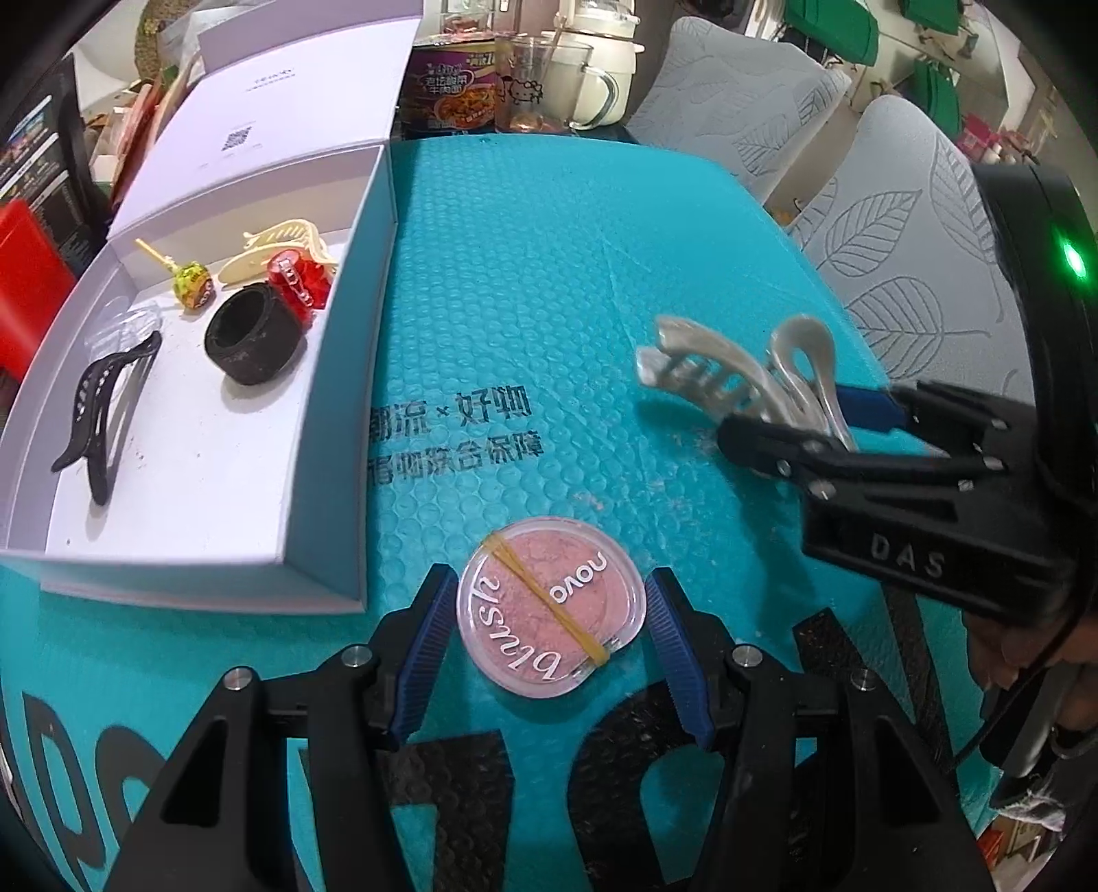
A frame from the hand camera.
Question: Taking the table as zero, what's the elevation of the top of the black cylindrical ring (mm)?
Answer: 32 mm

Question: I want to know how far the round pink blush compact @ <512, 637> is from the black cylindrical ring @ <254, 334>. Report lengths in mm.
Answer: 148 mm

